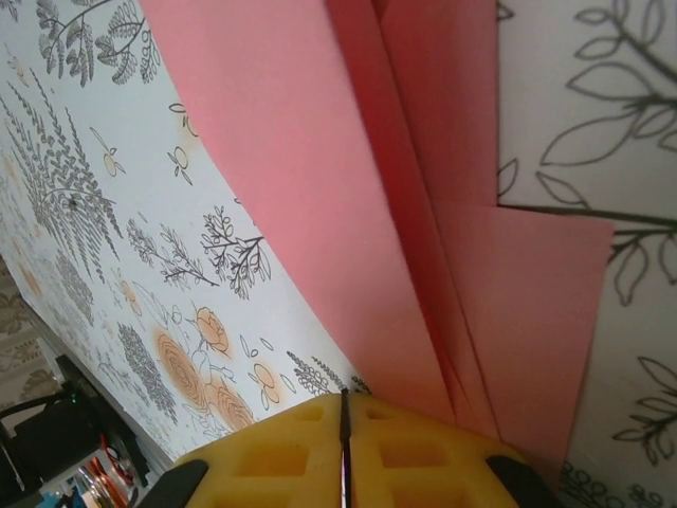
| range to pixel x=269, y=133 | 7.4 centimeters. |
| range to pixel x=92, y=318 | 26.8 centimeters. |
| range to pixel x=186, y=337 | 15.4 centimeters. |
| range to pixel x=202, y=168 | 9.8 centimeters. |
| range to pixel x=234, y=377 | 13.8 centimeters. |
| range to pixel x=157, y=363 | 20.0 centimeters. |
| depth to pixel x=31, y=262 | 36.5 centimeters. |
